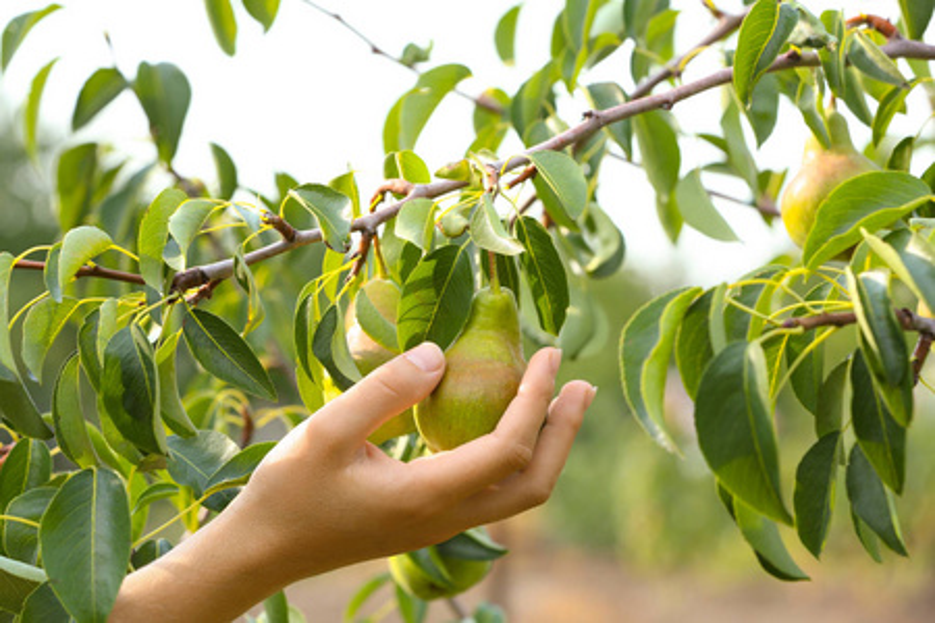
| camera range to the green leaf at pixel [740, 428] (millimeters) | 644 |
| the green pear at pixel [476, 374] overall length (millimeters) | 85 |
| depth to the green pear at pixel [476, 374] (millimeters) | 764 |
